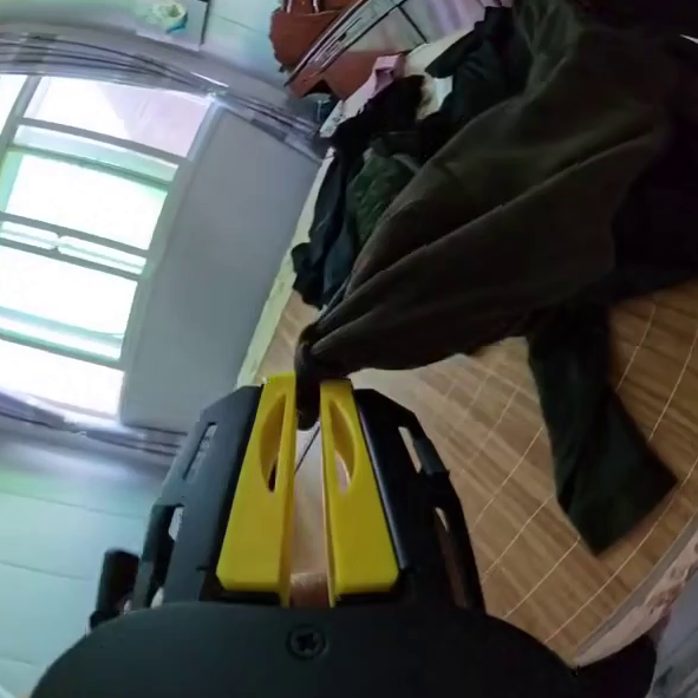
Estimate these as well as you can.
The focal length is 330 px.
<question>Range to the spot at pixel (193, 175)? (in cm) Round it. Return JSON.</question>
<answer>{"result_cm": 210}</answer>
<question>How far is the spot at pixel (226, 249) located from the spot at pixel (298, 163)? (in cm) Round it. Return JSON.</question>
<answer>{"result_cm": 86}</answer>
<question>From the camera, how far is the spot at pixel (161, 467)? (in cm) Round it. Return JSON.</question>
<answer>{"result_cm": 265}</answer>
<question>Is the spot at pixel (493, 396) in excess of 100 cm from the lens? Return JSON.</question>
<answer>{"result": false}</answer>
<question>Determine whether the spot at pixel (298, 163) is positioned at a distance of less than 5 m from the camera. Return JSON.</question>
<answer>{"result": true}</answer>
